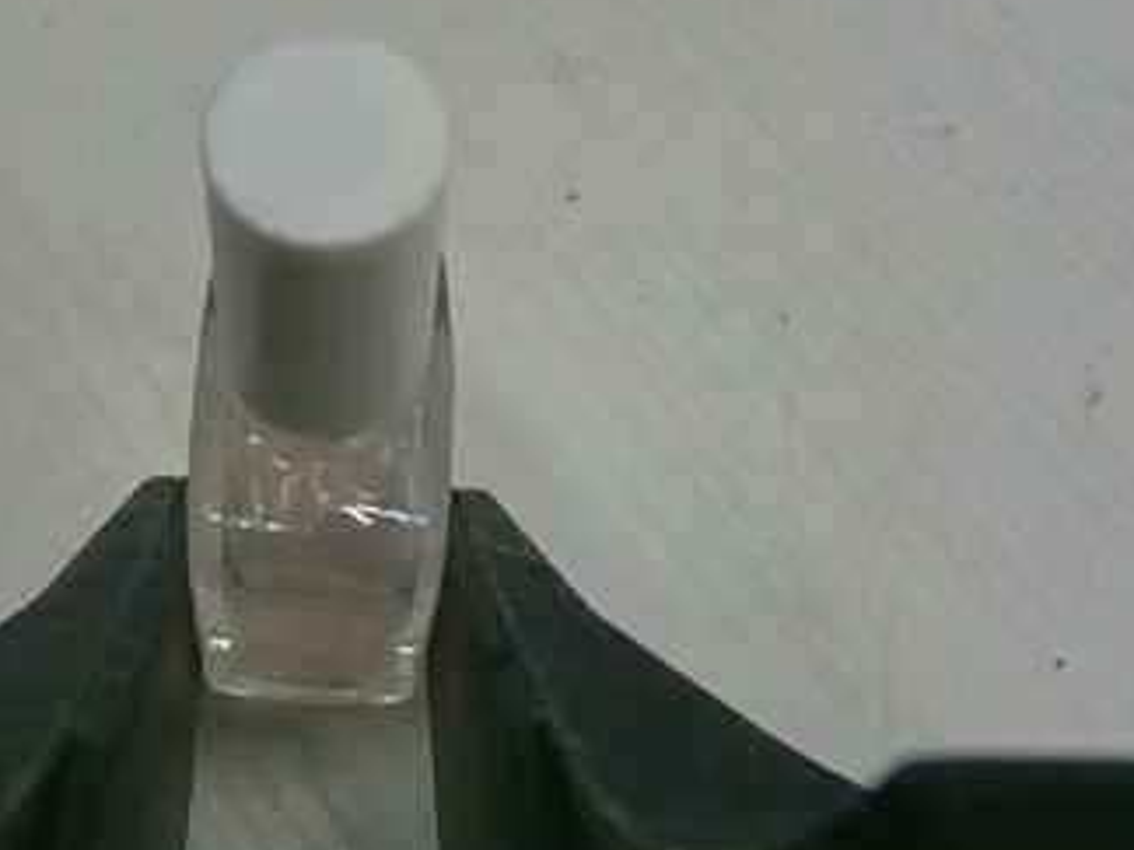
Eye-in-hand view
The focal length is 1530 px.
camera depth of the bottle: 0.10 meters
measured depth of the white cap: 0.09 meters
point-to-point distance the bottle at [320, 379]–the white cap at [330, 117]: 0.02 meters
